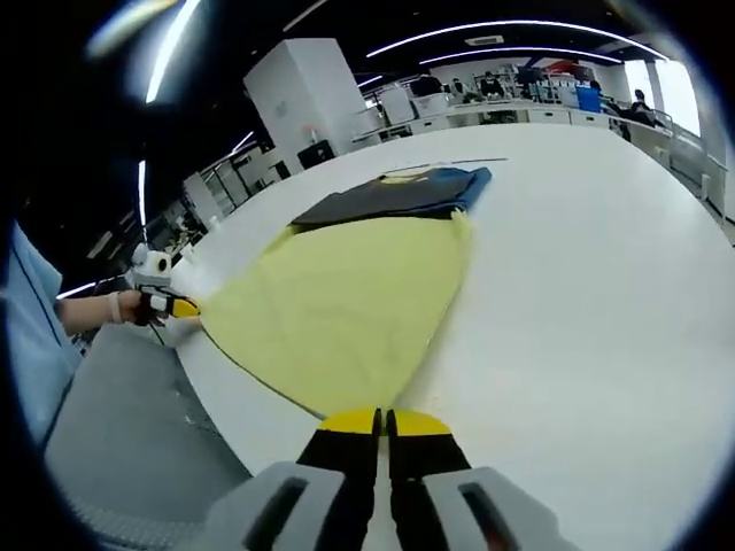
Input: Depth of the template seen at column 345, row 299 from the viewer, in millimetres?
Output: About 211 millimetres
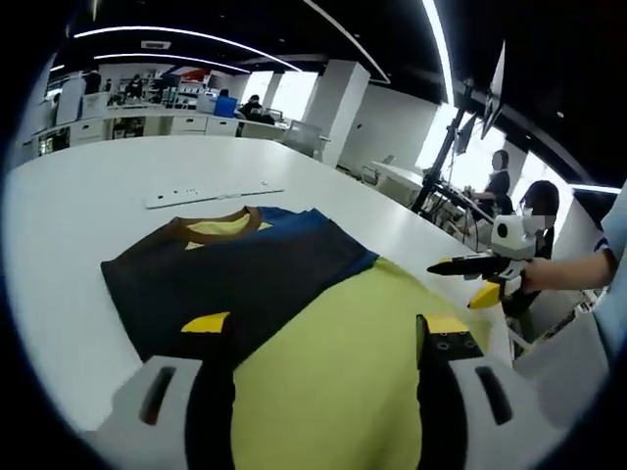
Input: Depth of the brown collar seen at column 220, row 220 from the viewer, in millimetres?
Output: About 259 millimetres
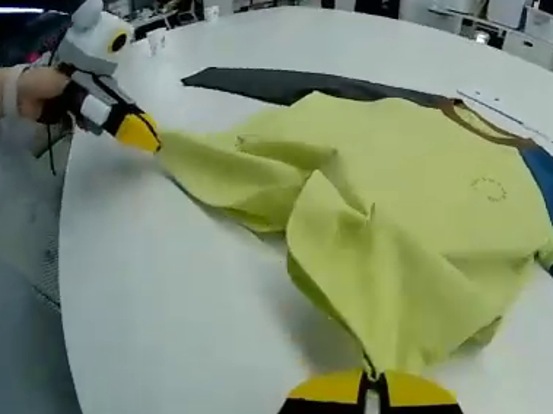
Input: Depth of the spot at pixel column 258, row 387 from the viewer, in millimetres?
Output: About 145 millimetres
